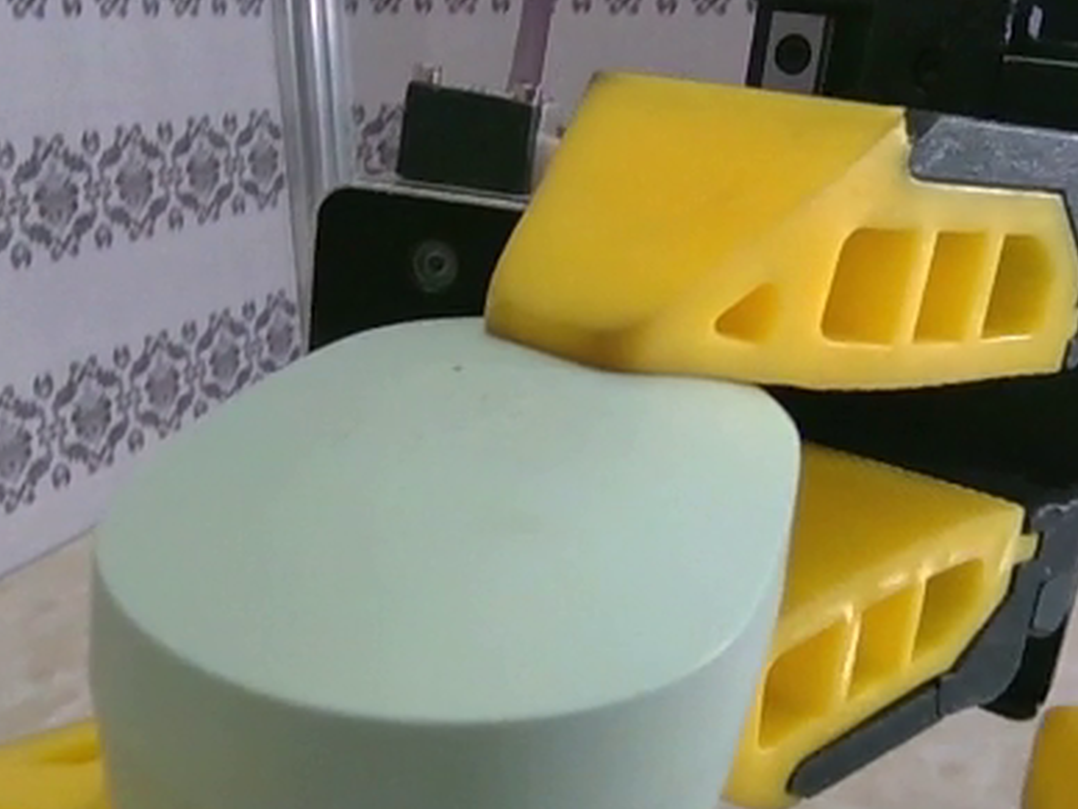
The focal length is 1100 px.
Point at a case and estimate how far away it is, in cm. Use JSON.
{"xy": [437, 643], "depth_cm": 5.4}
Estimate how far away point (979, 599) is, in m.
0.12
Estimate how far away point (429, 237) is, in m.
0.17
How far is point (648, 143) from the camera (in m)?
0.10
